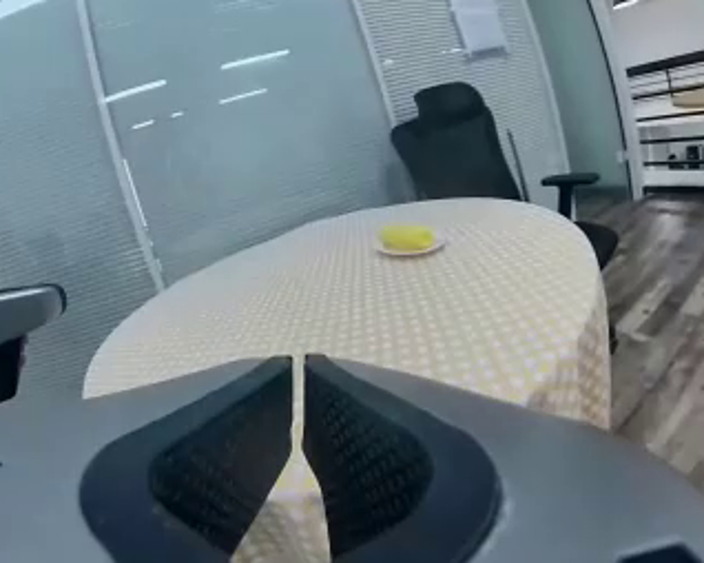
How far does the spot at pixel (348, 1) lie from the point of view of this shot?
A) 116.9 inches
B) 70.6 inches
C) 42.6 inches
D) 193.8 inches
C
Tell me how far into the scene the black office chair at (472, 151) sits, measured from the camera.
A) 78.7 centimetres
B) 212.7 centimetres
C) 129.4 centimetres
C
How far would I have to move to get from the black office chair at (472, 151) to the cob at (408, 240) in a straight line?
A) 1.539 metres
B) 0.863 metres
B
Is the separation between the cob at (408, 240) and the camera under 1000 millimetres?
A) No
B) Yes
B
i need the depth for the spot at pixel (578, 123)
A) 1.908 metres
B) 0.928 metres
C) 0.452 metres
A
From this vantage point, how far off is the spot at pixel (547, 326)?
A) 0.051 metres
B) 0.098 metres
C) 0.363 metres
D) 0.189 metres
C
